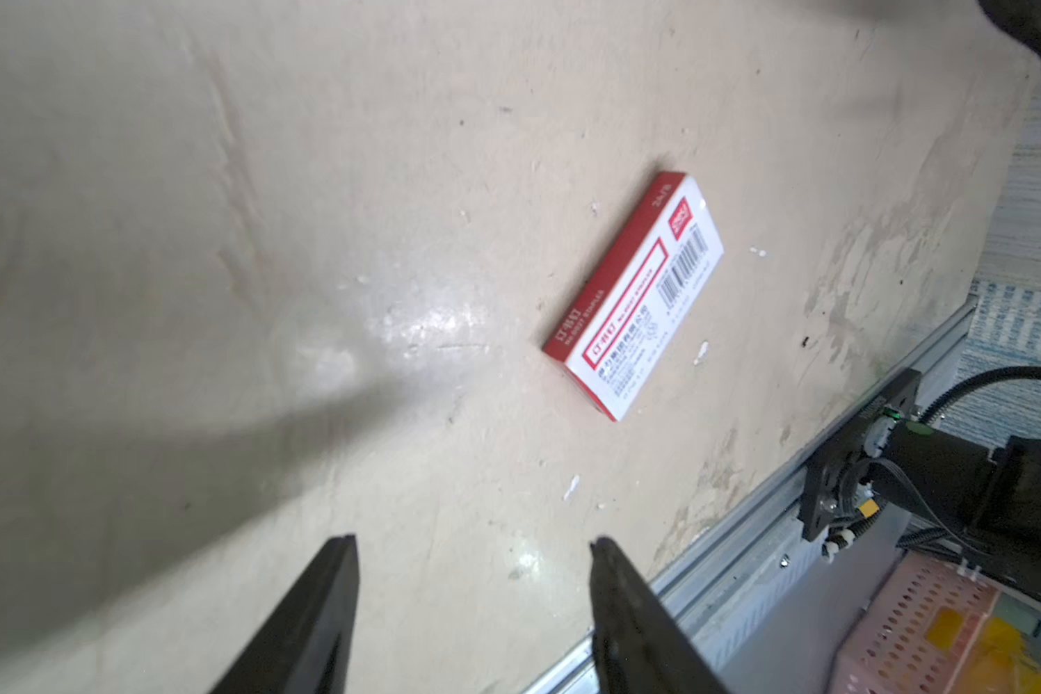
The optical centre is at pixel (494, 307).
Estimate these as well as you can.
Estimate the offset from the camera to the red label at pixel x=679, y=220 in millimetres, expressed along x right, y down, z forward.
(67, -23, 149)
